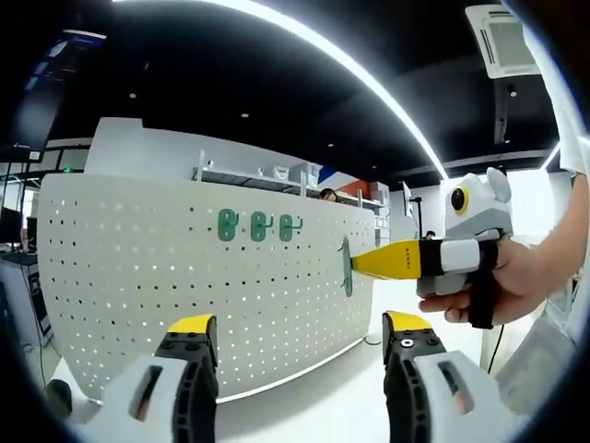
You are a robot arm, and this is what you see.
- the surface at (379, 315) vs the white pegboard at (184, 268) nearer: the white pegboard at (184, 268)
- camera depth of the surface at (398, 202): 4.99 meters
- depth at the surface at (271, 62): 1.53 meters
